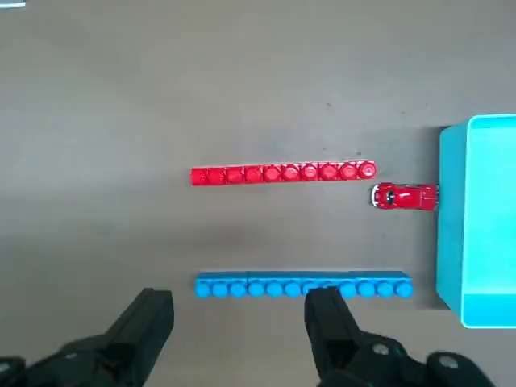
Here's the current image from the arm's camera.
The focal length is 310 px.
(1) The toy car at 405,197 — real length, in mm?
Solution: It comes to about 108 mm.
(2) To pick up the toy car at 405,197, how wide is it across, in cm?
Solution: Around 4.2 cm across.
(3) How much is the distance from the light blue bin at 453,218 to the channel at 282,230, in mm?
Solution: Looks like 282 mm.
